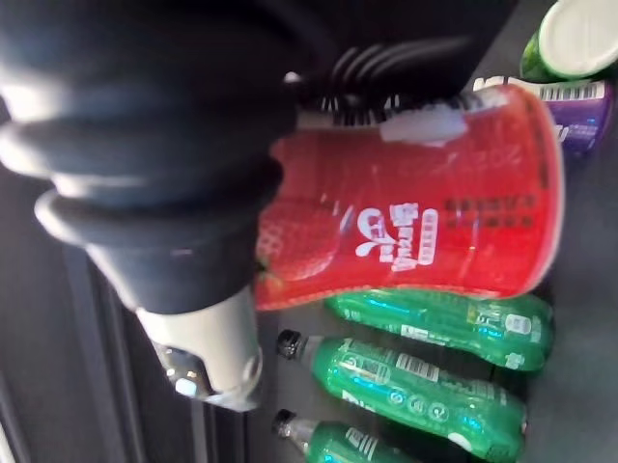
From the camera, how far is point (470, 129)? 7.9 cm
From the camera, how far is point (525, 119)? 7.6 cm
From the camera, how far is point (476, 177)? 8.0 cm
From the camera, how far is point (109, 432)? 30.8 cm
From the camera, how far is point (340, 29)? 6.1 cm
